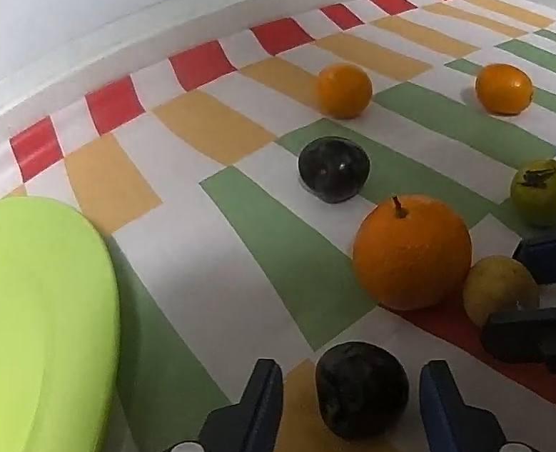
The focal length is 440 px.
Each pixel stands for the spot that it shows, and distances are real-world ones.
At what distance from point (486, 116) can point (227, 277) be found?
0.576ft

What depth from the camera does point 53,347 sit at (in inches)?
5.87

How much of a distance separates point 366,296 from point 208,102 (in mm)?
189

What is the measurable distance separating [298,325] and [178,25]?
265mm

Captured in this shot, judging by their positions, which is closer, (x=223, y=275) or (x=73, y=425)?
(x=73, y=425)

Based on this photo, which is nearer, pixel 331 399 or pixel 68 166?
pixel 331 399

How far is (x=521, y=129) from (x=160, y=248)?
0.202 m

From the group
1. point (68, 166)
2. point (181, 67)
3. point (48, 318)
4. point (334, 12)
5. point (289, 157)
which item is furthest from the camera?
point (334, 12)

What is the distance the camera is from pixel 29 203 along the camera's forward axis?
20.4 centimetres

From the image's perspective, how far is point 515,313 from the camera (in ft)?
0.360

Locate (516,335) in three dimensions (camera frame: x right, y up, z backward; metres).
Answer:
(0.067, -0.031, -0.109)

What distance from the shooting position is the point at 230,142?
245 millimetres

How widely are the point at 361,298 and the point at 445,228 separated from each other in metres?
0.042

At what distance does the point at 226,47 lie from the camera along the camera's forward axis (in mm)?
332

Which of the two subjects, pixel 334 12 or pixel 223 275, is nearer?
pixel 223 275

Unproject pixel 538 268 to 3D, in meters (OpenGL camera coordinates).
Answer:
(0.090, -0.014, -0.133)

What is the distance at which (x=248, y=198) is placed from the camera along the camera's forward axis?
0.205 meters

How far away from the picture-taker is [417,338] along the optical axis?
0.138m

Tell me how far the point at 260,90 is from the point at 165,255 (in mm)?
149

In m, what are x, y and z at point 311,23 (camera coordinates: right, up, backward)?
(0.024, 0.179, -0.358)

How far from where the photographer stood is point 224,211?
201 millimetres

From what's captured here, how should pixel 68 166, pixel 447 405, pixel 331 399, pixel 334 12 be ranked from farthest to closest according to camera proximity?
pixel 334 12 → pixel 68 166 → pixel 331 399 → pixel 447 405

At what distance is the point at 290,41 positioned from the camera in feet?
1.131
